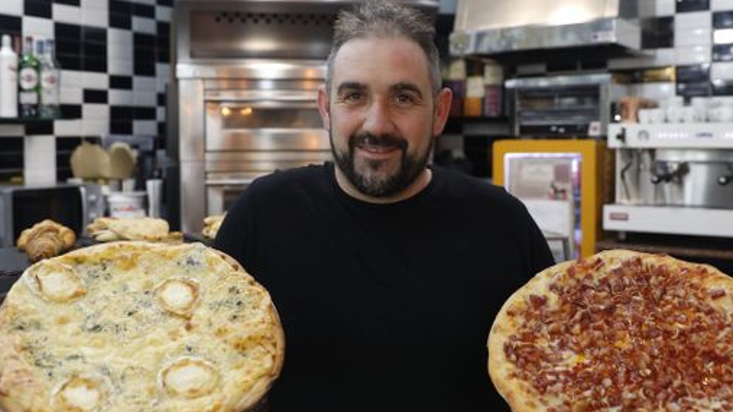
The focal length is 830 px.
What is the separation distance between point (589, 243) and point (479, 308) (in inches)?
135

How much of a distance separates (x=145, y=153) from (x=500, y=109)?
246 centimetres

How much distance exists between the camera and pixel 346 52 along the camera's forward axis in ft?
5.61

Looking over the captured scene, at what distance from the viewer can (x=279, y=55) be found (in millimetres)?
5286

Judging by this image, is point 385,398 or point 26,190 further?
point 26,190

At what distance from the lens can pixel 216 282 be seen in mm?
1558

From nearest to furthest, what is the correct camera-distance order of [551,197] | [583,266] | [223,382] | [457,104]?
1. [223,382]
2. [583,266]
3. [551,197]
4. [457,104]

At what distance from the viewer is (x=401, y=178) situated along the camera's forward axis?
1.71 metres

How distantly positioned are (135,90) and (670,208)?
3.48 meters

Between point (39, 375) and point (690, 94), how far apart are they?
4678 millimetres

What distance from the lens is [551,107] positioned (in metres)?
5.33

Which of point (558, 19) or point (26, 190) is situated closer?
point (26, 190)

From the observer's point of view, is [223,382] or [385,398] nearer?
[223,382]

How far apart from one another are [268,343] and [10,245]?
10.2 ft

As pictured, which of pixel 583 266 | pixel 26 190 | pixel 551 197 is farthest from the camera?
pixel 551 197

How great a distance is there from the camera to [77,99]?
5.23 metres

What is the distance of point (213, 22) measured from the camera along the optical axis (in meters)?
5.21

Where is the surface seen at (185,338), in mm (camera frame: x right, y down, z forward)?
(-319, 235, 1469)

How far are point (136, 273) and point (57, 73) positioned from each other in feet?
11.4

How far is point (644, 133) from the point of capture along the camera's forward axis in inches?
178

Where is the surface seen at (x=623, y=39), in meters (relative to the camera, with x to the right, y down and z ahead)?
(1.53, -0.99, 4.92)

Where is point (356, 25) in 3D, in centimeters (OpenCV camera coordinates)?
(-2, -38, 174)

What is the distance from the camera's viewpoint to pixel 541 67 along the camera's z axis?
5758 mm
